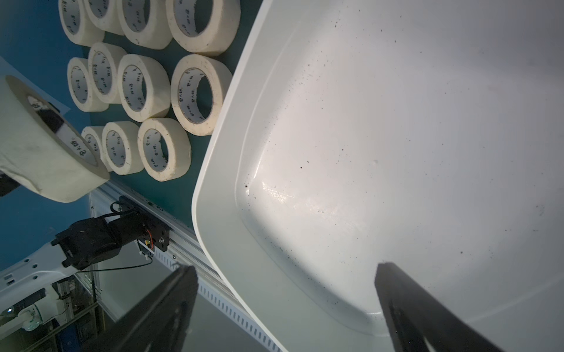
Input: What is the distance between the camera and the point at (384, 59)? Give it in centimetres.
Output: about 21.6cm
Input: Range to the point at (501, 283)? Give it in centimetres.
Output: about 20.6cm
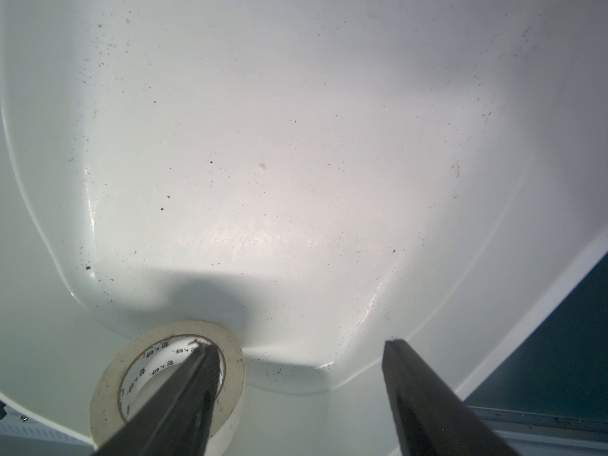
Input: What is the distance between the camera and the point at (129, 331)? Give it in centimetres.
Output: about 26.2cm
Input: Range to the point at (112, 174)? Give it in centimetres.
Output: about 20.6cm
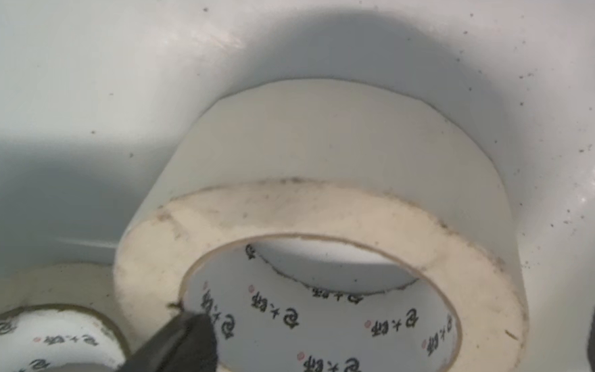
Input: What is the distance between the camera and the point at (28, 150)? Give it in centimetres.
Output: about 17.3cm
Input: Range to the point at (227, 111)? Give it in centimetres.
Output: about 12.9cm
